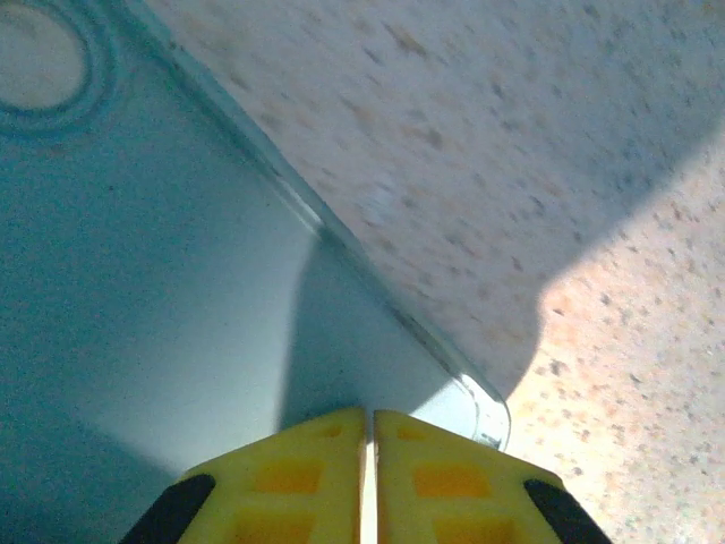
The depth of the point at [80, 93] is 6cm.
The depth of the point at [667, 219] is 14cm.
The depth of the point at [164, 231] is 7cm.
